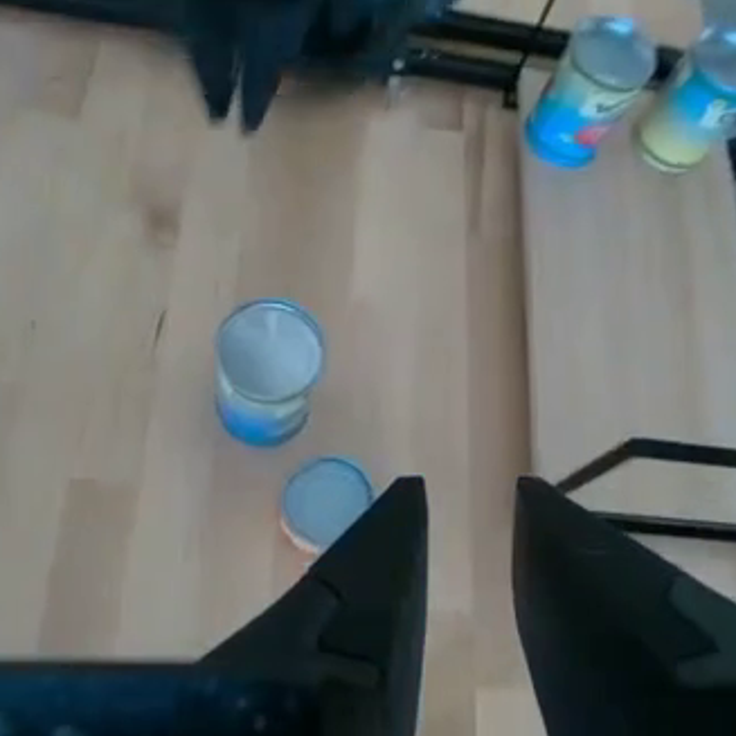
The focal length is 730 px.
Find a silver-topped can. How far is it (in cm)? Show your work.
Location: (716, 79)
Edges: (671, 81), (733, 122)
Size in pixels = sqrt((733 - 671)**2 + (122 - 81)**2) = 74 px
Real size ~ 5.9 cm
Distance from the camera = focal length * real size / size in pixels = 730 * 5.9 / 74 = 58.2 cm
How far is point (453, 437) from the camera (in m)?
0.555
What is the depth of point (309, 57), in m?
0.660
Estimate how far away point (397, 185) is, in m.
0.635
